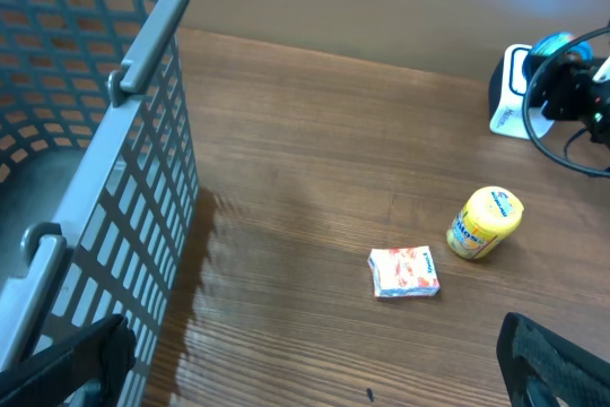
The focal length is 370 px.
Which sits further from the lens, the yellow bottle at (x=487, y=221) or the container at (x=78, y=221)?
yellow bottle

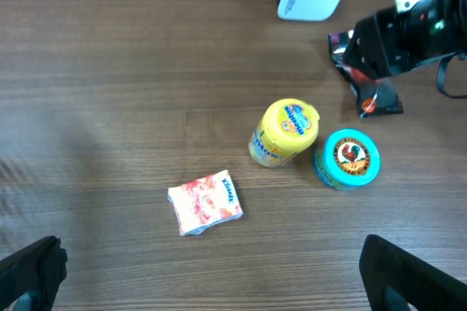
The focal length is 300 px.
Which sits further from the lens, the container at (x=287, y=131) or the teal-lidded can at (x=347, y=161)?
teal-lidded can

